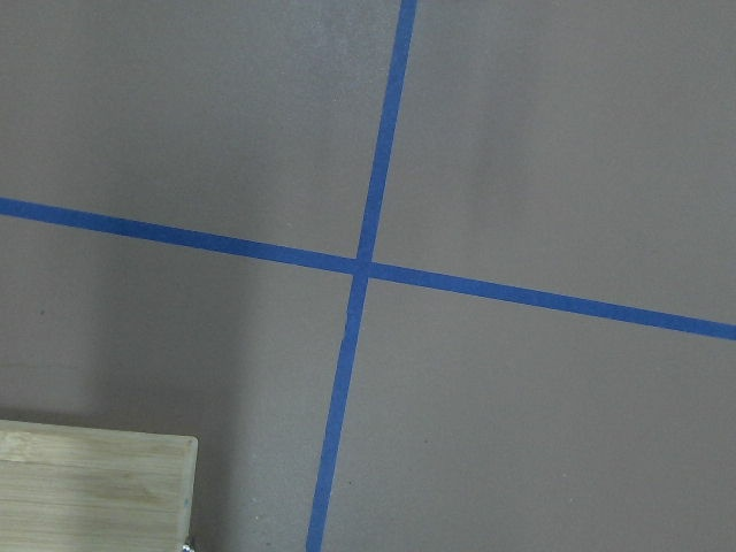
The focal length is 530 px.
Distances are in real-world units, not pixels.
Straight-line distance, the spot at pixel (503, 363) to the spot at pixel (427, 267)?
82mm or so.
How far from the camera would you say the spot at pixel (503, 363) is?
I'd say 350mm.
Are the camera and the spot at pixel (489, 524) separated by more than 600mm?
No.
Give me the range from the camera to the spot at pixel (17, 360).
Maybe 321mm.
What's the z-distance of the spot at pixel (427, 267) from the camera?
It's roughly 344mm from the lens.
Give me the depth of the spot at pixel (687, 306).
Roughly 361mm from the viewpoint.
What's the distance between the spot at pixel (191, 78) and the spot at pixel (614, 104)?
Around 274mm.
